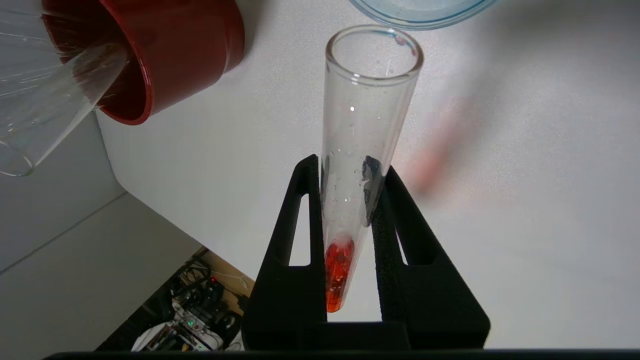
The spot at 299,142 lies at roughly 26.5 cm from the camera.
Measured from the camera, the farther of the spot at 300,243 and the spot at 618,86 is the spot at 300,243.
The estimated depth of the spot at 527,40 from the camera is 15.5 cm.
Looking through the camera, the spot at 112,326 is about 71.0 cm away.
The spot at 615,216 lies at roughly 17.6 cm from the camera.
The range from the camera to the spot at 533,25 is 15.1 cm.
Measured in 3D, the distance from the spot at 615,216 to the spot at 112,326 is 87.4 cm.
The distance separating the spot at 533,25 and the spot at 618,86 is roughly 4.7 cm.
